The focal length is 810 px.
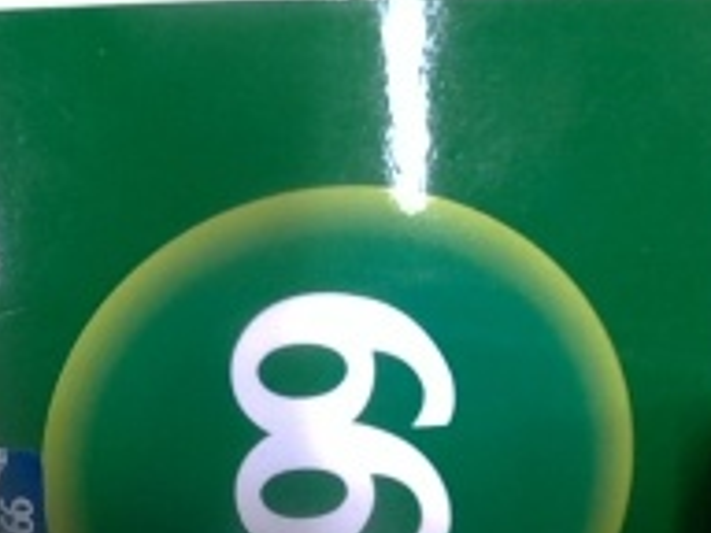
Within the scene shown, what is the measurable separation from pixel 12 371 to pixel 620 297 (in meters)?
0.056

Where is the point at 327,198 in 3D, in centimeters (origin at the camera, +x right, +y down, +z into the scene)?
(-0.3, -0.6, 7.2)

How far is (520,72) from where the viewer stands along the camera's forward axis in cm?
7.2

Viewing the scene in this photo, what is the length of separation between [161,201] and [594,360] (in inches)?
1.66

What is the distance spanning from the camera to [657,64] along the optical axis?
73 millimetres

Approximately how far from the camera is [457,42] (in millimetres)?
71

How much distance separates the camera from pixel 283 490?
0.246 feet

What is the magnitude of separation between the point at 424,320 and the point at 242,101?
2.5 centimetres

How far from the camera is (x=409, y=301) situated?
0.243 feet

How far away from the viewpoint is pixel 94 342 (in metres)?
0.071

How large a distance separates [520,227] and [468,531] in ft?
0.096

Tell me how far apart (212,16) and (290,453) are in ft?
0.130

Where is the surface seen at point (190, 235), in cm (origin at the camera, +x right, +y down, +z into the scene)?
(-1.5, -0.3, 7.1)

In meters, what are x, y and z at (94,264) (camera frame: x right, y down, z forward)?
(-0.024, 0.000, 0.071)

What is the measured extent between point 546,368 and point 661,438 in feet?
0.046

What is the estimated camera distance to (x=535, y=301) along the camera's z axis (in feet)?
0.249

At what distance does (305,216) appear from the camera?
0.072 m

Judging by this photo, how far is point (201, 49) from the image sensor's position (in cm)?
6.8
